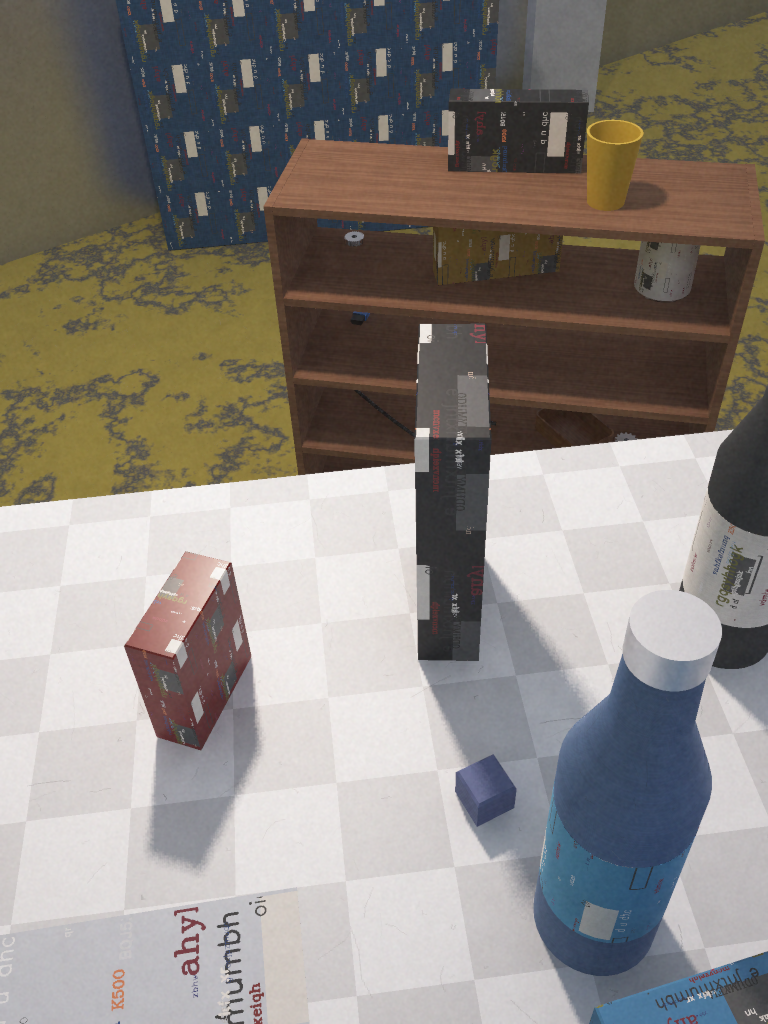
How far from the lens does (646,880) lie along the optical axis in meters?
0.40

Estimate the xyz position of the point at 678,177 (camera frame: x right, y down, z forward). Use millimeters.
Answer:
(375, -426, 1265)

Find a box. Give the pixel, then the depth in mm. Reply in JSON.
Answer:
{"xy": [190, 649], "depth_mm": 522}

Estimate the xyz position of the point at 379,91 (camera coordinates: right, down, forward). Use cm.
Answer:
(-1.0, -96.1, 227.1)

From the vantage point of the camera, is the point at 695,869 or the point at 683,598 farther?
the point at 695,869

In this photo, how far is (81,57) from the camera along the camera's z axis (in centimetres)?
229.3

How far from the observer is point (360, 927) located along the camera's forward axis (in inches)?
19.42

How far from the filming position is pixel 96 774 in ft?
1.83

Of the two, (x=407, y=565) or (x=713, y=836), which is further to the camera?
(x=407, y=565)

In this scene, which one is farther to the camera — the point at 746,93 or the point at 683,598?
the point at 746,93

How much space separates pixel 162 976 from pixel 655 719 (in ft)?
0.94

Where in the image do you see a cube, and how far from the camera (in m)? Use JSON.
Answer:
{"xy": [485, 790], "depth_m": 0.518}

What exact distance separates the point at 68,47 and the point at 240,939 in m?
2.27

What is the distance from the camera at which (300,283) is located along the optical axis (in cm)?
136.6

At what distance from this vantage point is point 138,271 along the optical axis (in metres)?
2.43

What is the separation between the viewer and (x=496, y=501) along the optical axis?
2.298ft

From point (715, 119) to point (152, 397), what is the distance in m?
1.91

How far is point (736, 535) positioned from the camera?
0.52 metres

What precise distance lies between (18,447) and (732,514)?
68.10 inches
